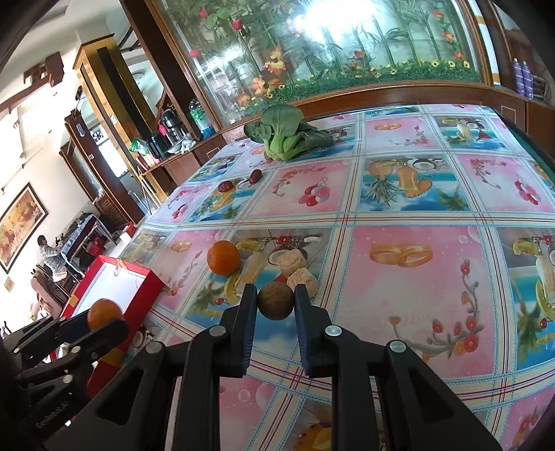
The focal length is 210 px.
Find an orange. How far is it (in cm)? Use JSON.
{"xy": [222, 257], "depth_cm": 20.2}
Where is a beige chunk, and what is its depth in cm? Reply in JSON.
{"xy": [301, 276], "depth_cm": 16.1}
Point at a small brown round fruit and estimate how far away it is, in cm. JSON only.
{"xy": [276, 299], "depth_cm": 11.5}
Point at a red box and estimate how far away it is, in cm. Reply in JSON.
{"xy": [97, 284], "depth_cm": 32.2}
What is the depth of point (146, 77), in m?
3.132
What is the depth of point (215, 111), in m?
1.296
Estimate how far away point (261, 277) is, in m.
0.197
